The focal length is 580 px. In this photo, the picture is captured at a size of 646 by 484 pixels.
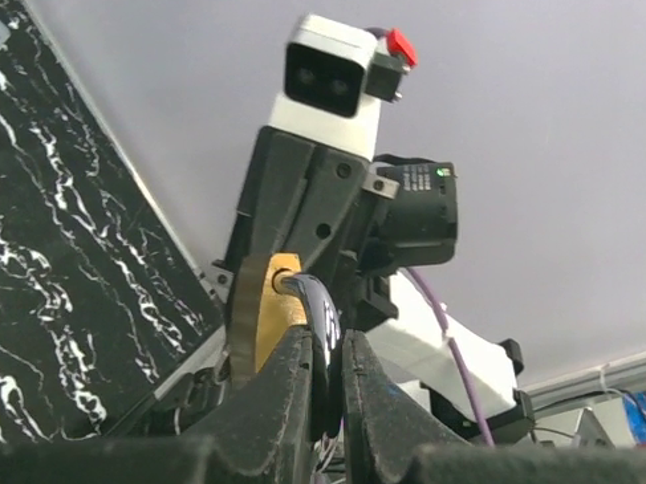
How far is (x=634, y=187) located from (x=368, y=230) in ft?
1.623

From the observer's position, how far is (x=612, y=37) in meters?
0.621

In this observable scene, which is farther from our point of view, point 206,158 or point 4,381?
point 206,158

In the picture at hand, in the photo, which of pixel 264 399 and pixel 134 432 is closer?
pixel 264 399

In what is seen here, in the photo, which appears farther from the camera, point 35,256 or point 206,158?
point 206,158

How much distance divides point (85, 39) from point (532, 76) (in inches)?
23.96

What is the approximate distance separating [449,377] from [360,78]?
11.83 inches

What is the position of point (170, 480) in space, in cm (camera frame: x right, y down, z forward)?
(-0.9, 1.4, 3.2)

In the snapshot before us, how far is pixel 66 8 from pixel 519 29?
2.006ft

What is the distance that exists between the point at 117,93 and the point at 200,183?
17.5 centimetres

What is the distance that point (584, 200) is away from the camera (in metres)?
0.693

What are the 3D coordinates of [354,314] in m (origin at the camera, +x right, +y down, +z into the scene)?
(0.024, 0.054, 0.421)

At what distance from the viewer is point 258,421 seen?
8.4cm

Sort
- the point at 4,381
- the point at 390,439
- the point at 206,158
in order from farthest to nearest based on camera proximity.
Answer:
the point at 206,158 > the point at 4,381 > the point at 390,439

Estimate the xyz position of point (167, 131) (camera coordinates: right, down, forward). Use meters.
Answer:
(-0.223, -0.158, 0.842)

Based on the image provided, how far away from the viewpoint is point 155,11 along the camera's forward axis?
0.783 meters

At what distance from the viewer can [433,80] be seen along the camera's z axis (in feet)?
2.291

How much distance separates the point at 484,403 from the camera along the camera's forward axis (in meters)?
0.509

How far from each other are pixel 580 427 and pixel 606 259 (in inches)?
8.64

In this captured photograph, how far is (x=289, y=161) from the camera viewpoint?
29.2cm

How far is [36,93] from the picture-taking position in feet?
2.424

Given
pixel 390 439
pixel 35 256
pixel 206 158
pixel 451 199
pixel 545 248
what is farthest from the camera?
pixel 206 158

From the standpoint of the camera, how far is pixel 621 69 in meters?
0.630
